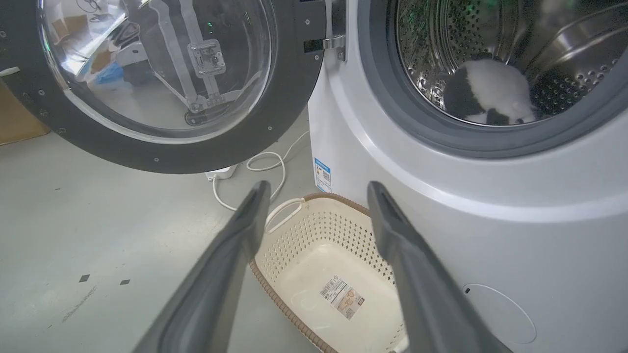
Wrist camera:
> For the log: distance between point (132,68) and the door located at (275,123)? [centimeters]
23 centimeters
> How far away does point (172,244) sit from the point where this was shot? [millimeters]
654 millimeters
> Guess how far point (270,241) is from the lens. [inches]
19 inches
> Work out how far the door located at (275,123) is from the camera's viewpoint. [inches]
18 inches
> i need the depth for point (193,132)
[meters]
0.38 meters
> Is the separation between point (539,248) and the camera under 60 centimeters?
Yes
